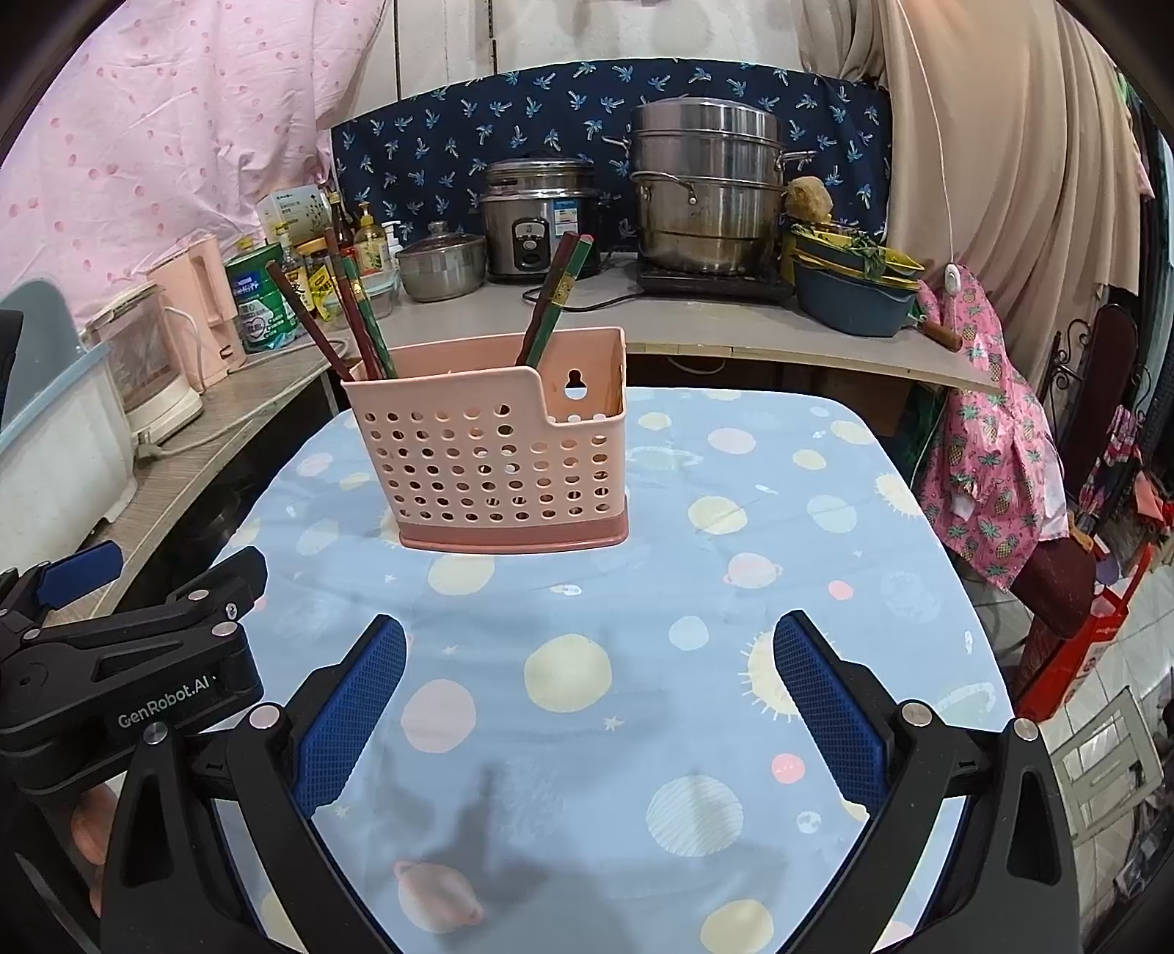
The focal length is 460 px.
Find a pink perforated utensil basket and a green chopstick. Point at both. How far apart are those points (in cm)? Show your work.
Pink perforated utensil basket: at (491, 455), depth ≈ 28.6 cm
Green chopstick: at (580, 253), depth ≈ 20.7 cm
Offset in the image plane ≈ 11.3 cm
Depth offset = 28.6 - 20.7 = 7.9 cm
Distance = √(offset in the image plane² + depth offset²) = √(11.3² + 7.9²) = 13.8 cm
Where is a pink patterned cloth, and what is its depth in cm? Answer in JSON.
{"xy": [976, 461], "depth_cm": 60.4}
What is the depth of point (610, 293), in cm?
75.9
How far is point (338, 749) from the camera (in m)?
0.062
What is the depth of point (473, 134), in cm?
83.0
